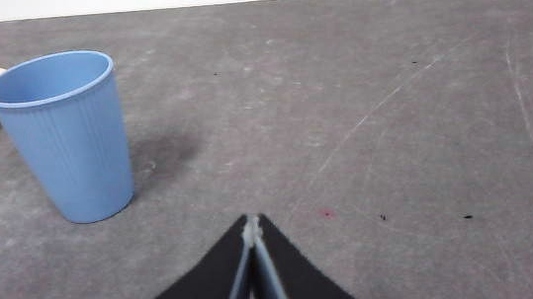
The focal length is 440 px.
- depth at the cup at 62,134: 0.251 m
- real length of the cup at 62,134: 0.118 m
